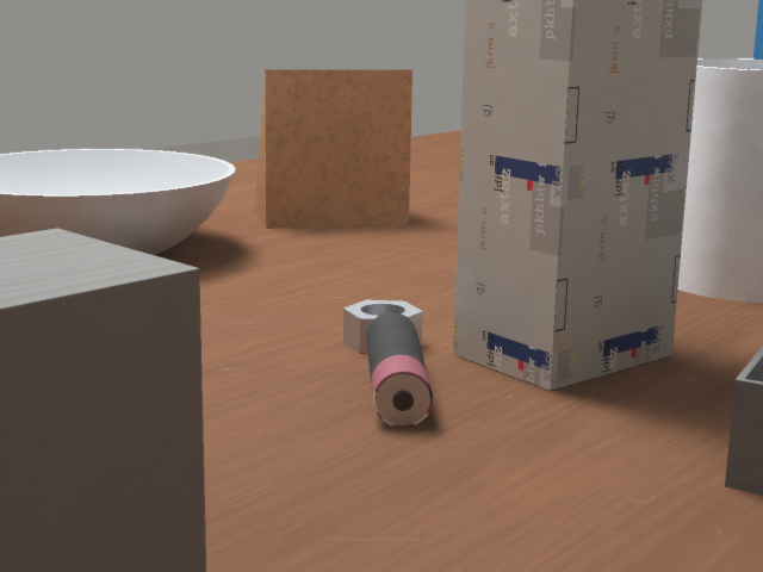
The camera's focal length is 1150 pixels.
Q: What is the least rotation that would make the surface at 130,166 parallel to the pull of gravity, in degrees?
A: 25
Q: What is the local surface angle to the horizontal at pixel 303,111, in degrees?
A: 90
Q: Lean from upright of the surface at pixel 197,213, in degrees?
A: 34
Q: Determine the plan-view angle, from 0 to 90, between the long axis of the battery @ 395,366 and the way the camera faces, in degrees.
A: 3
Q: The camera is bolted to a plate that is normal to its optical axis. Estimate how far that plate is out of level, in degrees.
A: 75
